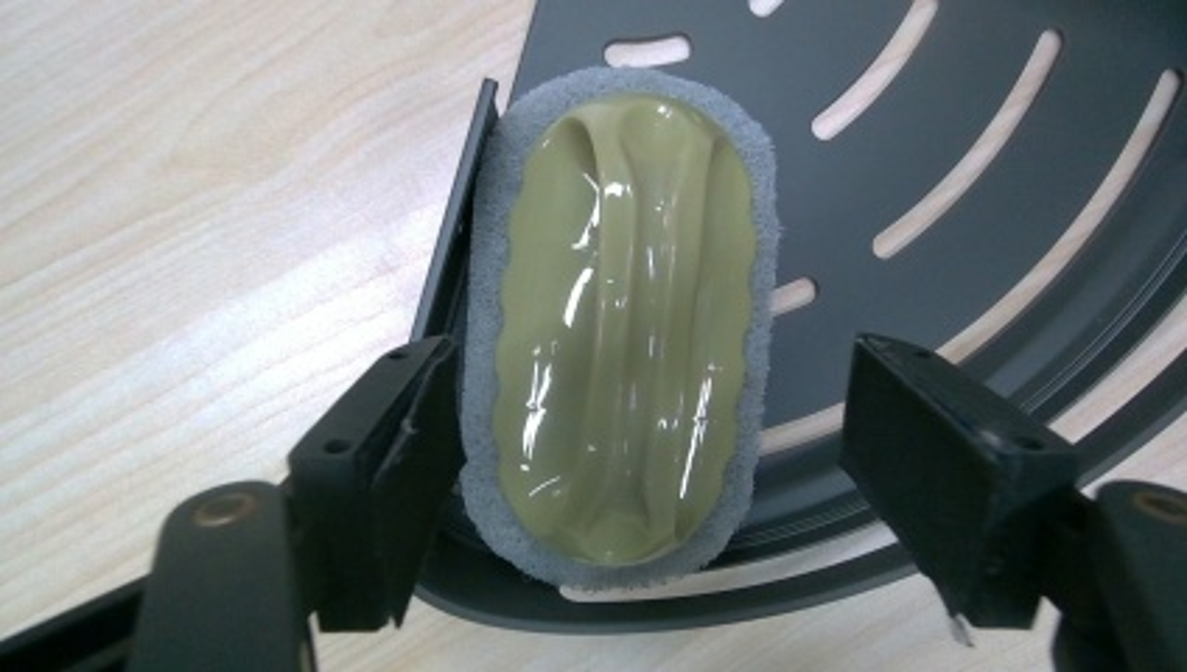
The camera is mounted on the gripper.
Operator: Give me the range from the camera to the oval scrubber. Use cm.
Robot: 13.9 centimeters
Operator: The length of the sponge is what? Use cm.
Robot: 13.7 centimeters
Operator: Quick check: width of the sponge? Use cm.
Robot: 7.8 centimeters
